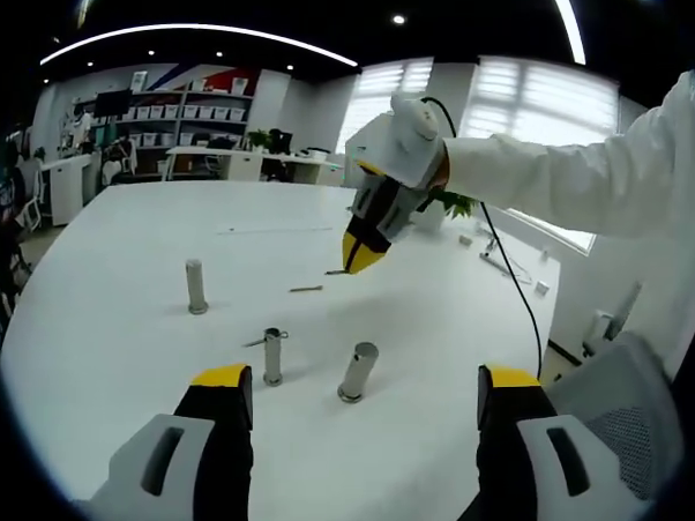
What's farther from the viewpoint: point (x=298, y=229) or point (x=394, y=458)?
Point (x=298, y=229)
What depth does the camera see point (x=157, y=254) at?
About 330 mm
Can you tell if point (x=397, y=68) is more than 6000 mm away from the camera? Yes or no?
No
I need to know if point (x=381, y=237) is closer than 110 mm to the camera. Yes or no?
No
